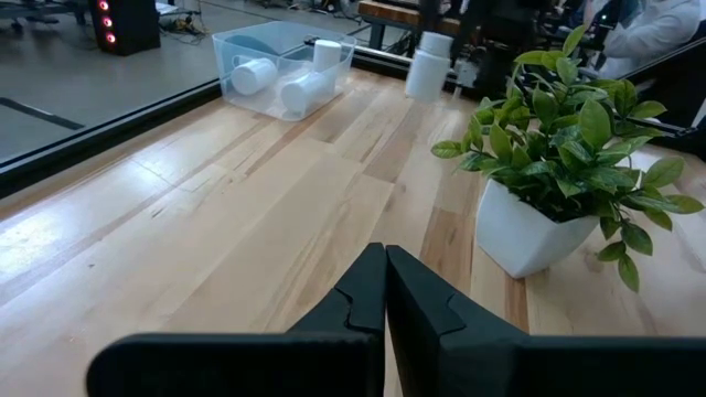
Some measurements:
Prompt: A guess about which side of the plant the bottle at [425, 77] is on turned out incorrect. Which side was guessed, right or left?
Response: right

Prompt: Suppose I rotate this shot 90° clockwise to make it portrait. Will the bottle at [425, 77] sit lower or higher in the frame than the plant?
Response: higher

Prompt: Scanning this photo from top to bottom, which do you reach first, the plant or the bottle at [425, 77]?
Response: the bottle

